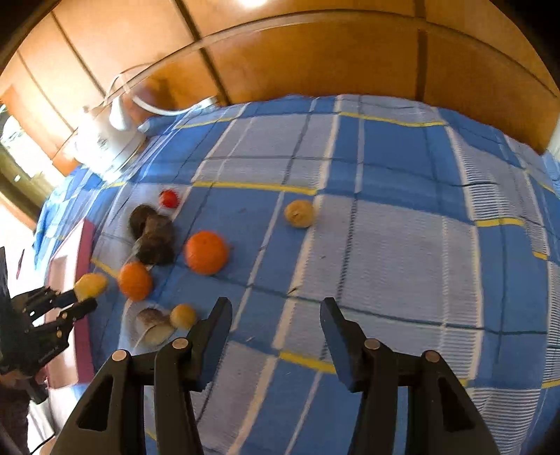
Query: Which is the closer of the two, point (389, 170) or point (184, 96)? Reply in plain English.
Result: Out of point (389, 170) and point (184, 96), closest to the camera is point (389, 170).
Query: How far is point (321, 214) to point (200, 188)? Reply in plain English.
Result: The real-world distance between point (321, 214) and point (200, 188) is approximately 159 mm.
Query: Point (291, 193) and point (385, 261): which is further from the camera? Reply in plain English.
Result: Of point (291, 193) and point (385, 261), the one farther from the camera is point (291, 193).
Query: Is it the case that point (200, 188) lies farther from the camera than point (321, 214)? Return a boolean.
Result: true
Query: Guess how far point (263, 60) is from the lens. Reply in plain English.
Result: Along the camera's viewing axis, point (263, 60) is 280 mm out.
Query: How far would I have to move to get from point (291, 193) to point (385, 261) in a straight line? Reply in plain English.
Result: The vector from point (291, 193) to point (385, 261) has a length of 116 mm.
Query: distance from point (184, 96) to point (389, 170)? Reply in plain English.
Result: Point (184, 96) and point (389, 170) are 456 mm apart.
